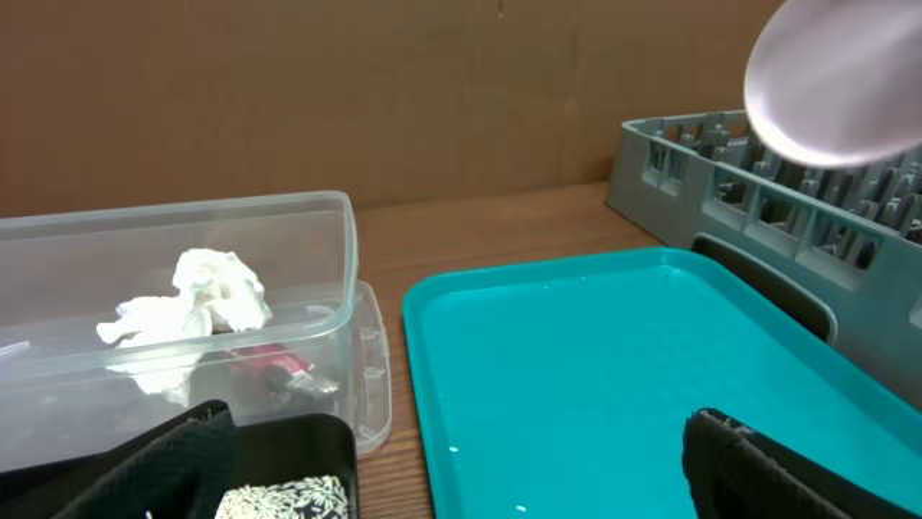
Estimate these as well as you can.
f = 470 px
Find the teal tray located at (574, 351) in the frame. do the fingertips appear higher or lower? lower
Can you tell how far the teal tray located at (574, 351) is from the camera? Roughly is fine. approximately 0.36 meters
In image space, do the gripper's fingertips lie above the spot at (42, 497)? yes
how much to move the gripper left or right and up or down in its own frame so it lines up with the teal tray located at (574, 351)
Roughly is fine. right: 0.09 meters and down: 0.15 meters
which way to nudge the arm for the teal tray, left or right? right
